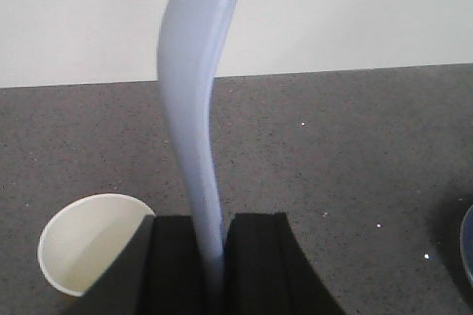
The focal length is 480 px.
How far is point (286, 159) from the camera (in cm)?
61.3
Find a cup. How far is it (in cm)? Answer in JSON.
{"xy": [85, 236], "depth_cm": 40.7}
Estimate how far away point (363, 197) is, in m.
0.569
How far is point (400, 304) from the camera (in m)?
0.470
